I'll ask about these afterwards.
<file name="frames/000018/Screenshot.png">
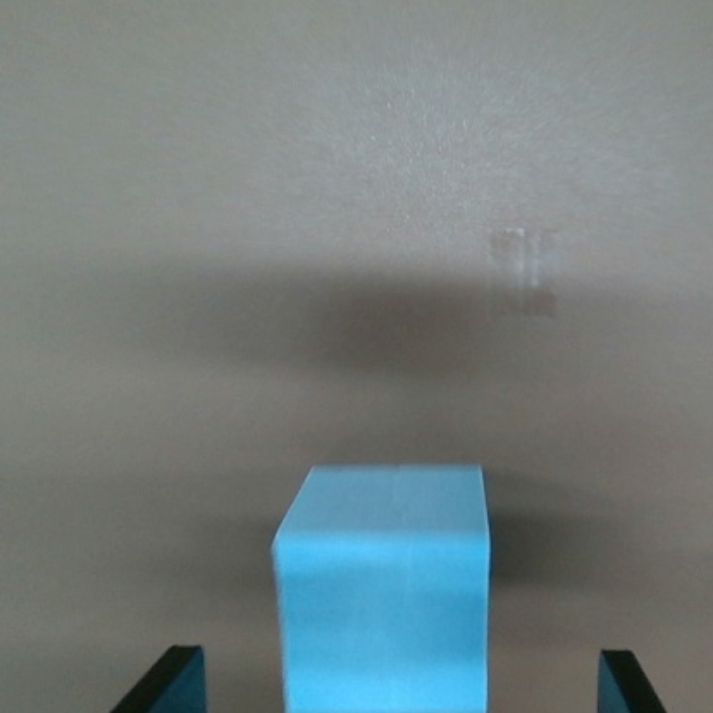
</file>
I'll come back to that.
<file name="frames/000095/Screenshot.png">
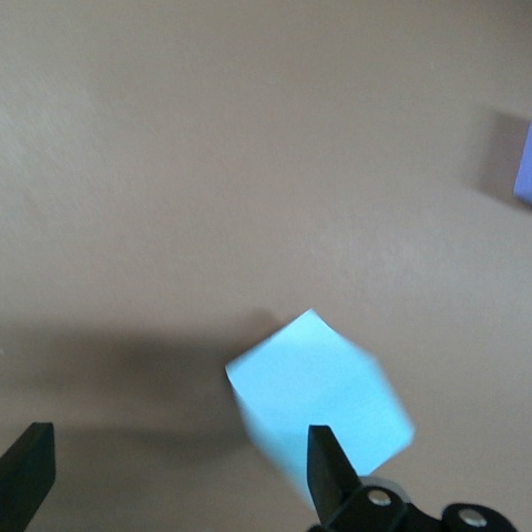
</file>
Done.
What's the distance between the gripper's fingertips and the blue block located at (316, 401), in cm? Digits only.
9.0

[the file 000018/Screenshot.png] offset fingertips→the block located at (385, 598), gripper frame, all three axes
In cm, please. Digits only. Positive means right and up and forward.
[-0.8, 0.4, 3.2]

